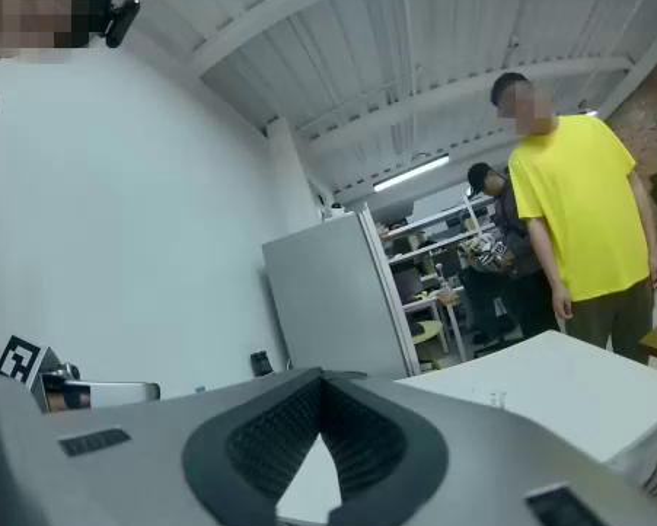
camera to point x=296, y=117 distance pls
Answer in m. About 1.95 metres.
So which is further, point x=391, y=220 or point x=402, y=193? Point x=391, y=220.
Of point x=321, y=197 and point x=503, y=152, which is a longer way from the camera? Point x=503, y=152.
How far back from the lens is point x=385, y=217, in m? About 4.53 metres.
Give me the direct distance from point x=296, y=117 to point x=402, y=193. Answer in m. About 2.55 metres.
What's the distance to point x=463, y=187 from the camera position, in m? About 3.55 metres.
